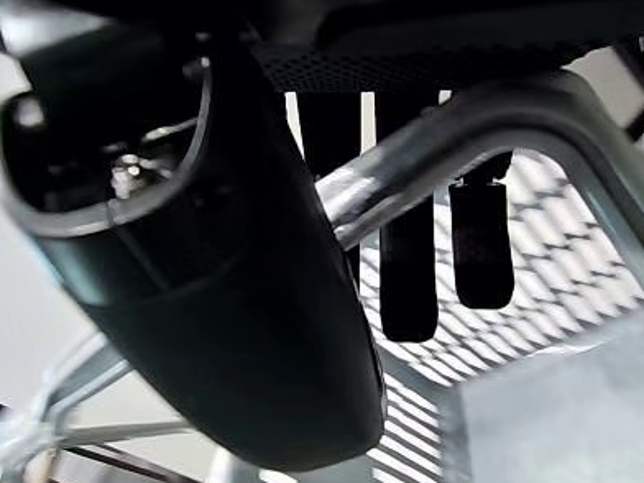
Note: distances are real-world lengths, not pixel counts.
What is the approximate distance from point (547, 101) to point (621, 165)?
0.075 feet

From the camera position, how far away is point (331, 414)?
79 mm

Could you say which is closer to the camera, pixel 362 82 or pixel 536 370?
pixel 362 82

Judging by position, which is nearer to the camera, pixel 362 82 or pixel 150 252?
pixel 150 252

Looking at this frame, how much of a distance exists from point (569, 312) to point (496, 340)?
5.9 centimetres

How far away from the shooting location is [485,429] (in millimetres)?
383

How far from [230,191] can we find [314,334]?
0.078 ft

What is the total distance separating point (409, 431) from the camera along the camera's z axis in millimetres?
379

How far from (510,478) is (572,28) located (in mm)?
371

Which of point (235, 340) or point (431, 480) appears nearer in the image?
point (235, 340)

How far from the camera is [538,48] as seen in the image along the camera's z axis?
7.0 centimetres

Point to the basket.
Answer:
(613, 424)

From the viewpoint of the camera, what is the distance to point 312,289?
0.065m

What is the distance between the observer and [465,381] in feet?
1.367

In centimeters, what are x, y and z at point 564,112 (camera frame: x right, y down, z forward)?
(4.5, -2.4, 8.8)

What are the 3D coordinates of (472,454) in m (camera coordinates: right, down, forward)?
(0.117, 0.165, 0.377)

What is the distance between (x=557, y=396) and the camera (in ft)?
1.199

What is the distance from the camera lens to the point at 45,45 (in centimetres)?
5.4
